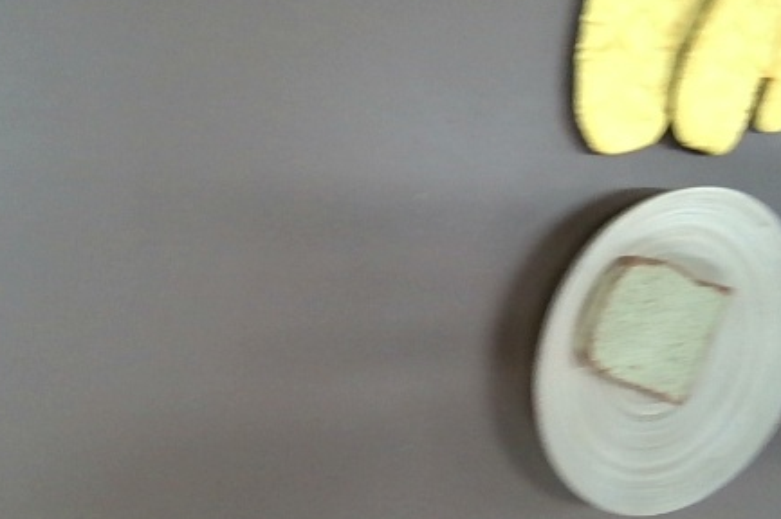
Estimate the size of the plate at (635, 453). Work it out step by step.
Actual span ≈ 29.9 cm
Edge pixels: (577, 492), (767, 207)
Span in pixels = √((767 − 577)² + (492 − 207)²) = 343 px
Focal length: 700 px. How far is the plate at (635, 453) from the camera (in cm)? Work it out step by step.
Depth = focal length × actual span ÷ span in pixels = 700 × 29.9 ÷ 343 = 61.0 cm
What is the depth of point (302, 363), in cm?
52.9
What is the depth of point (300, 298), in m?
0.517
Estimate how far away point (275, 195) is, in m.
0.492
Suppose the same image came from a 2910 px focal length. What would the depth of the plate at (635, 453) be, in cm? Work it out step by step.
Depth = focal length × actual span ÷ span in pixels = 2910 × 29.9 ÷ 343 = 253.7 cm
